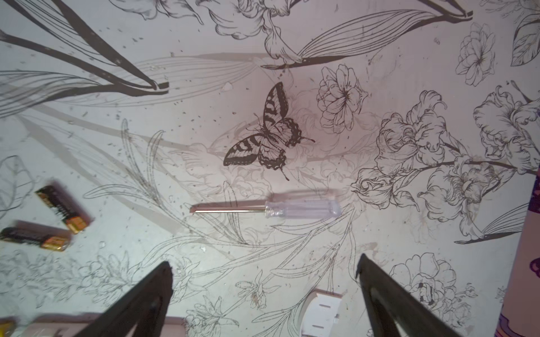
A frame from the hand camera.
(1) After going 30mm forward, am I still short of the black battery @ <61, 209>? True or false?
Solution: True
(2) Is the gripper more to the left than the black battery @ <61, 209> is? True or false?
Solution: False
